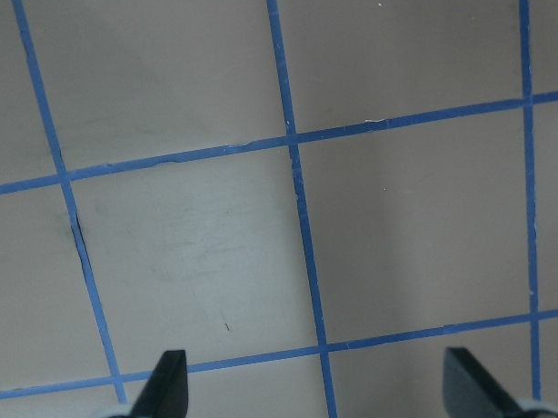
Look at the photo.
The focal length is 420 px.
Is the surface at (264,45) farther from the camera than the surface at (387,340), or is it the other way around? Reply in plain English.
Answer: It's the surface at (387,340).
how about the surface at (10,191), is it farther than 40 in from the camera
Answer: No
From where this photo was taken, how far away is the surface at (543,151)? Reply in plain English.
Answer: Approximately 17.0 in.
